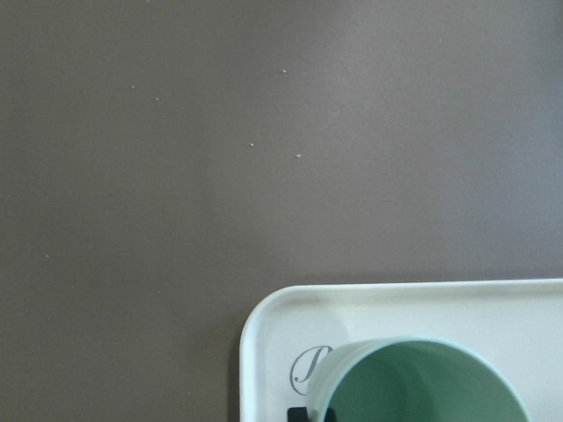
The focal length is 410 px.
The surface at <357, 257> has a depth from the camera of 261 mm.
From where the picture was taken, the mint green cup @ <422, 387> is about 222 mm away.
Between the surface at <472, 346> and the surface at <19, 278>, the distance is 273 mm.
The range from the camera to the surface at <15, 395> is 215 mm.
The real-world distance between the surface at <418, 46> and the mint green cup @ <422, 387> is approximately 235 mm.
